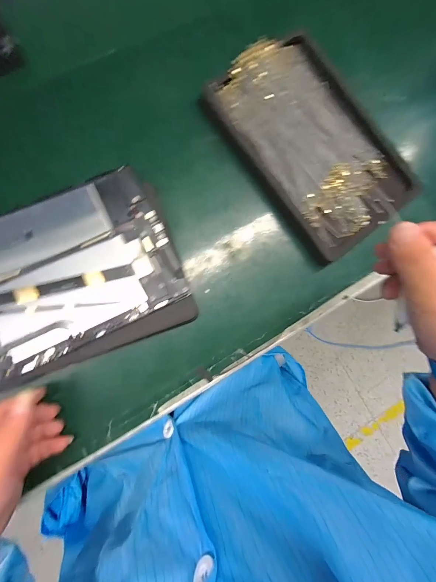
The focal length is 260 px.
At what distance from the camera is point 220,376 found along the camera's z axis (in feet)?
0.973

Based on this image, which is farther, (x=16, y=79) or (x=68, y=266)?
(x=16, y=79)

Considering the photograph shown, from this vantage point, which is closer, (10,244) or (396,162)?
(10,244)

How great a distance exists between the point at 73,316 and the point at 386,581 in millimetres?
290

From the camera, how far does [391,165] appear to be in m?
0.325

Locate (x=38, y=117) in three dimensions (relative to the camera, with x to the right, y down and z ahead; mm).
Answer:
(-201, -195, 297)

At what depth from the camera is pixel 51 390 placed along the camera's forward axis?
264mm

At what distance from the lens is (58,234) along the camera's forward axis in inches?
10.43

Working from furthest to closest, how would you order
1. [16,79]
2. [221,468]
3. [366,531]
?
1. [16,79]
2. [221,468]
3. [366,531]

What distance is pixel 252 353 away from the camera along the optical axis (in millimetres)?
303

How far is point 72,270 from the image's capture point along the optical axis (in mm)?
263

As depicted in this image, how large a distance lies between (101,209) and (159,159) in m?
0.090

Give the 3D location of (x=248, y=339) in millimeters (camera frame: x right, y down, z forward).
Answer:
(35, 55, 304)

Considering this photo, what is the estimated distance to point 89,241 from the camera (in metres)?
0.265

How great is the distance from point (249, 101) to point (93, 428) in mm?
397

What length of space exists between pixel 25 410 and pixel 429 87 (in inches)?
24.60

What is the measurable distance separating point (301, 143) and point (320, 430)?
354mm

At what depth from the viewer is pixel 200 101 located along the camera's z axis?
302 millimetres

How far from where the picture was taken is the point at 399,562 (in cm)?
14.6

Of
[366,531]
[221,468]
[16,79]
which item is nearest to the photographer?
[366,531]

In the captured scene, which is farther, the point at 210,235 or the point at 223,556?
the point at 210,235

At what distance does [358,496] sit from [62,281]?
30.5cm

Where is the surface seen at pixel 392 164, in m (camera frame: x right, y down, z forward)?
(0.214, -0.155, 0.325)
